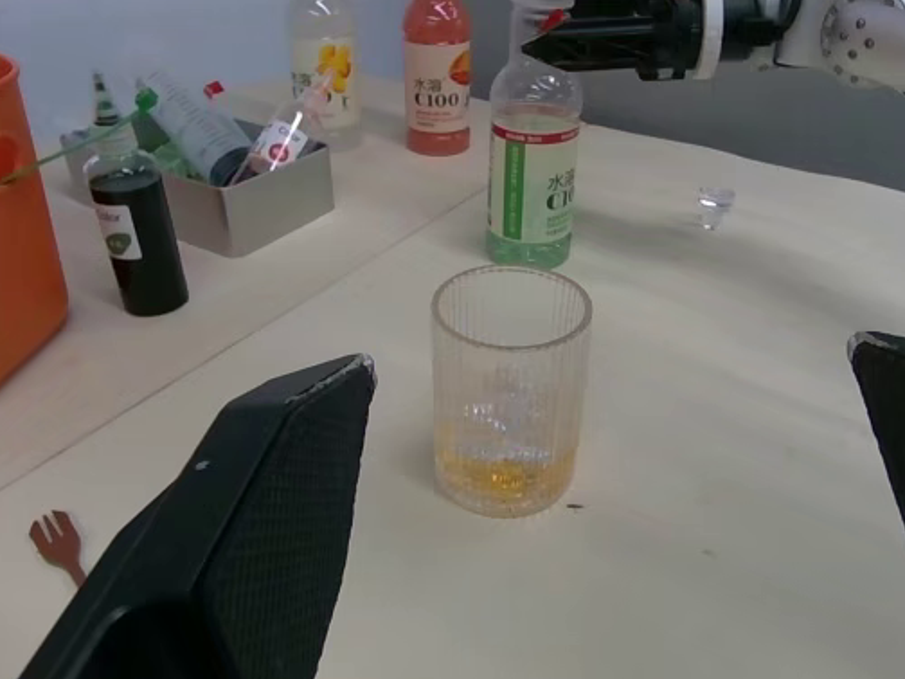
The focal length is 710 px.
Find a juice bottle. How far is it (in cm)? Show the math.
Position in the image: (434, 27)
Edge pixels: (405, 42), (468, 42)
Size in the image = 468 − 405 = 63 px
True size ≈ 5.7 cm
Depth = focal length × true size / size in the image = 710 × 5.7 / 63 = 64.2 cm
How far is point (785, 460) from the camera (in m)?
0.360
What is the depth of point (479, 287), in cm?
32.3
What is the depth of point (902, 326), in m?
0.472
